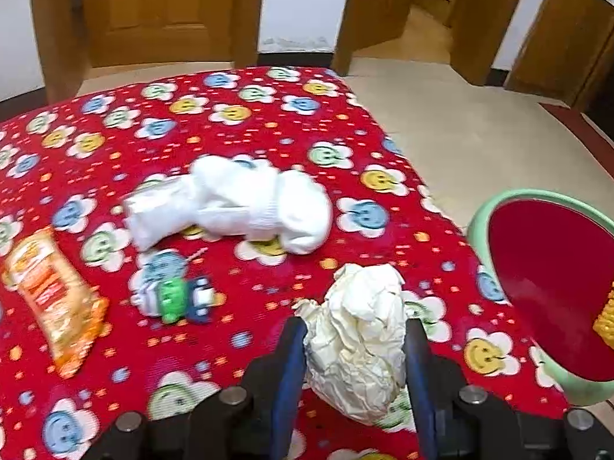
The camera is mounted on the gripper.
From the viewpoint of the camera, is the basin at [550, 294] to the right or left of the crumpled white paper ball?
A) left B) right
Answer: B
To get the basin at [550, 294] over to the orange snack packet, would it have to go right or left in the image?
A) left B) right
Answer: A
Based on the image, is the crumpled white paper ball more than 0.5 inches across?
A) Yes B) No
Answer: A
The basin at [550, 294] is where the orange snack packet needs to go. Does it have to move closer to the camera or farther from the camera?
A) closer B) farther
Answer: B
